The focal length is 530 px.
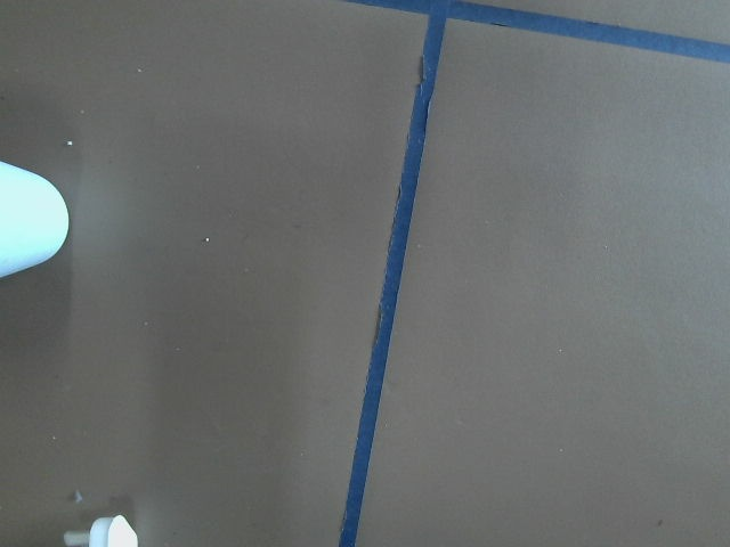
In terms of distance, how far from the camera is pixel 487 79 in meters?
0.308

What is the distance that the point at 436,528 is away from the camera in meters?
0.336

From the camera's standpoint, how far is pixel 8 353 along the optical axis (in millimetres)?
331

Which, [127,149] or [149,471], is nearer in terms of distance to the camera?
[127,149]

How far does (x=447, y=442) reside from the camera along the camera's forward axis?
0.331 meters

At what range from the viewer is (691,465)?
12.94 inches

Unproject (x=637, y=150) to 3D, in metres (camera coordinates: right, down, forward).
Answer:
(0.159, -0.071, 0.310)

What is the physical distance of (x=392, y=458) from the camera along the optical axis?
33.3 centimetres

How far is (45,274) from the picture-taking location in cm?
32.6

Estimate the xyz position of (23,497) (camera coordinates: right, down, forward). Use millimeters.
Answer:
(-223, 147, 341)

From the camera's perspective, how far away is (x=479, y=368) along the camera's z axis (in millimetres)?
325

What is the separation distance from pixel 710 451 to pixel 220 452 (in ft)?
1.007

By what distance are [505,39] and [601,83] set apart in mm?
62

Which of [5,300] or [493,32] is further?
[5,300]

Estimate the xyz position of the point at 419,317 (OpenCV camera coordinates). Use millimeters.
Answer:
(32, 28, 323)

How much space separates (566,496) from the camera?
0.332 m

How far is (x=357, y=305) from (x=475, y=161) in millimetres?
112

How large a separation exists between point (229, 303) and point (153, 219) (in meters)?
0.069

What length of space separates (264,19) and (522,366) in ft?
0.848

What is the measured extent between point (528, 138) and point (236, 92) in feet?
0.572
